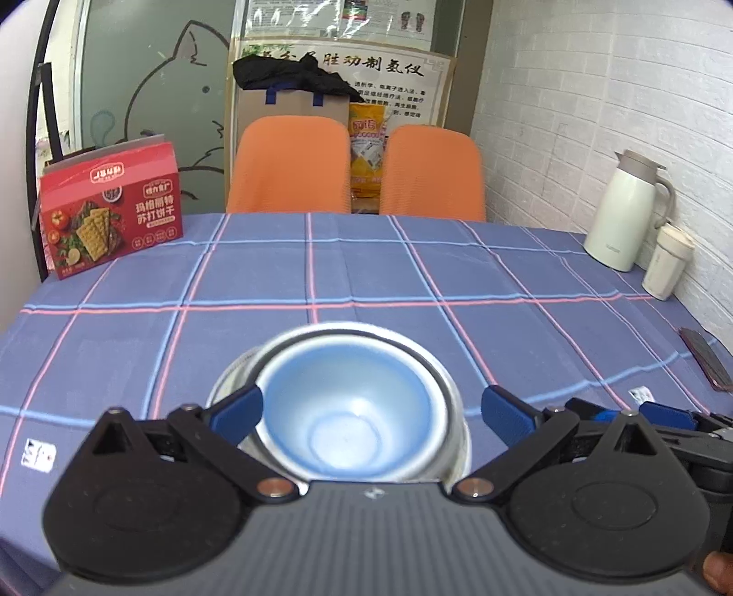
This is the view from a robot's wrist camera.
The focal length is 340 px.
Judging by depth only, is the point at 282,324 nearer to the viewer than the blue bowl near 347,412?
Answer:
No
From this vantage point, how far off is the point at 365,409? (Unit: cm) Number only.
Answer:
23.0
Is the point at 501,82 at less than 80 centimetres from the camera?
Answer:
No
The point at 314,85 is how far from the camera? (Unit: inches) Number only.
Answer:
40.2
